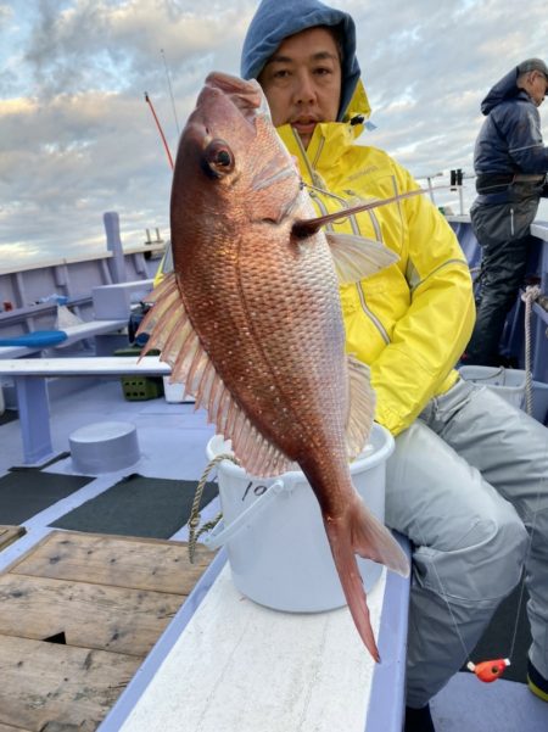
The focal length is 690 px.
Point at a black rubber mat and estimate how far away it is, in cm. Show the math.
Position in the image: (138, 508)
Edge pixels: (51, 524), (216, 493)
Apparent span = √((216 − 51)² + (524 − 493)²) = 168 px
True span ≈ 48.9 cm
Distance from the camera = focal length × true span / apparent span = 690 × 48.9 / 168 = 200.8 cm
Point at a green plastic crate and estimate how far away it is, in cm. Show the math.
Position in the image: (140, 383)
Edge pixels: (127, 348), (147, 398)
Apparent span = √((147 − 127)² + (398 − 348)²) = 54 px
True span ≈ 24.2 cm
Distance from the camera = focal length × true span / apparent span = 690 × 24.2 / 54 = 309.2 cm
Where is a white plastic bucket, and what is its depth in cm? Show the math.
Position in the image: (290, 531)
Edge pixels: (231, 573), (392, 448)
Apparent span = √((392 − 231)² + (573 − 448)²) = 204 px
True span ≈ 31.2 cm
Distance from the camera = focal length × true span / apparent span = 690 × 31.2 / 204 = 105.5 cm
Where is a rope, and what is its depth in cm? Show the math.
Position in the image: (529, 302)
Edge pixels: (527, 413), (530, 285)
Apparent span = √((530 − 527)² + (413 − 285)²) = 128 px
True span ≈ 38.1 cm
Distance from the camera = focal length × true span / apparent span = 690 × 38.1 / 128 = 205.4 cm
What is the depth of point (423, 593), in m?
1.162
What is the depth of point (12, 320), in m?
3.741
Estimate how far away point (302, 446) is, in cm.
86.8
